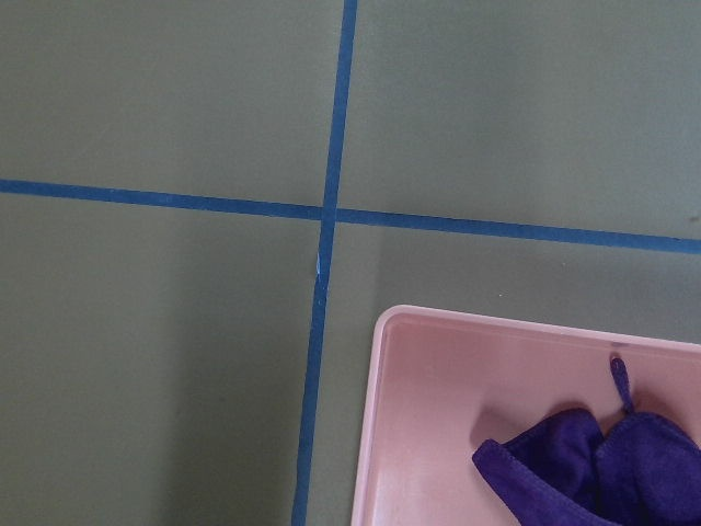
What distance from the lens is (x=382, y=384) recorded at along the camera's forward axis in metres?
0.356

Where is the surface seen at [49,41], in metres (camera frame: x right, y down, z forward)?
(-0.232, -0.169, 0.386)

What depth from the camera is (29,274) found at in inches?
14.76

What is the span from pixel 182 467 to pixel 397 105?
304 millimetres

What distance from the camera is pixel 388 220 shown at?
36.8 cm

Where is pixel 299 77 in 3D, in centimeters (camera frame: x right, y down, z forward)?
(-3.9, -13.7, 37.8)

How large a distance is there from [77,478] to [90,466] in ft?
0.042

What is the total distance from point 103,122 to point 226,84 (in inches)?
3.81

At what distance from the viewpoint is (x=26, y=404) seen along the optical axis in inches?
14.50

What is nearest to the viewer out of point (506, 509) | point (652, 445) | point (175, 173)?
point (652, 445)

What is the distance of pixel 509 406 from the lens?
1.157 ft

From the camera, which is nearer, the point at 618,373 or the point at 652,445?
the point at 652,445

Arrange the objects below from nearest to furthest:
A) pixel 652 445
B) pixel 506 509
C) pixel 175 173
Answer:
pixel 652 445, pixel 506 509, pixel 175 173

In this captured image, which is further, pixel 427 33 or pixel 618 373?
pixel 427 33

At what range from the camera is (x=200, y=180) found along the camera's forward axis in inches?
14.76

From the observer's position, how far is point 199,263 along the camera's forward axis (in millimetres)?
371

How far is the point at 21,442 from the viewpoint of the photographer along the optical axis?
366 millimetres

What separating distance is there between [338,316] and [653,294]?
0.223 m

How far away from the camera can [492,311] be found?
361 millimetres

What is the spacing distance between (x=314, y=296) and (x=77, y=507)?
0.228 m

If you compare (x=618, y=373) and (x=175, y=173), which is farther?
(x=175, y=173)

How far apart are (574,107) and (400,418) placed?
25.6 cm

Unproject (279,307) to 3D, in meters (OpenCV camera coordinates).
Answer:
(-0.052, 0.033, 0.367)
